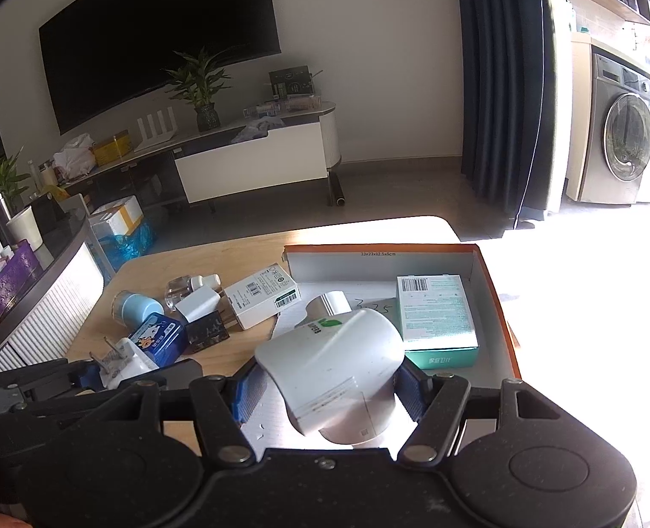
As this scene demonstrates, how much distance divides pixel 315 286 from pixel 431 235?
187 mm

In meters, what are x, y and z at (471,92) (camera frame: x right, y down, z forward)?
(0.671, -0.812, 1.216)

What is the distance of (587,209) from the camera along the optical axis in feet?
3.887

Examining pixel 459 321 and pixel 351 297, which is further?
pixel 351 297

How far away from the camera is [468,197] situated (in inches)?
52.78

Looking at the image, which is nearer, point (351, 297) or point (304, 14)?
point (351, 297)

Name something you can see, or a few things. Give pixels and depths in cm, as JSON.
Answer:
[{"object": "tray", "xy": [380, 260], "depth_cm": 35.8}]

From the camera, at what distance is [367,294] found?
0.353m

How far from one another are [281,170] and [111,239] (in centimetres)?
76.2

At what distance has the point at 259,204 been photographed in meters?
1.521

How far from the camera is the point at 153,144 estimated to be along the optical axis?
1.334 metres

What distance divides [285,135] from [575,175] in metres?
1.386

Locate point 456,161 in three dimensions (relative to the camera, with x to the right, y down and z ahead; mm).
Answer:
(704, -564, 1563)

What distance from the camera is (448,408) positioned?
0.071 meters

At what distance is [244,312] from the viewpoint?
0.325 m

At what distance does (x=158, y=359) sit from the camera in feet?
0.935

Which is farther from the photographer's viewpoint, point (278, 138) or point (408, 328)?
point (278, 138)

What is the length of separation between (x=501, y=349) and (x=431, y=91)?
1.504 meters
